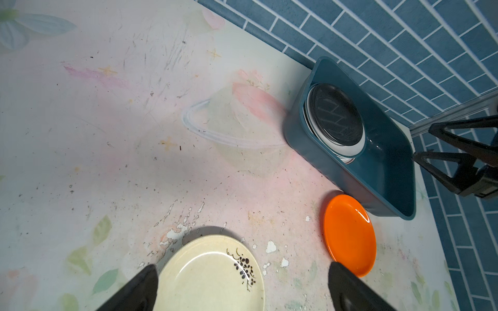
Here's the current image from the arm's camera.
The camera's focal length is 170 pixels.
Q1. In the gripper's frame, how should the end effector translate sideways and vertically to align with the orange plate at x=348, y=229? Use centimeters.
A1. 23.3 centimeters to the right, 18.8 centimeters down.

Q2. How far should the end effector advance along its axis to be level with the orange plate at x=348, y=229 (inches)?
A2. 8.6 inches.

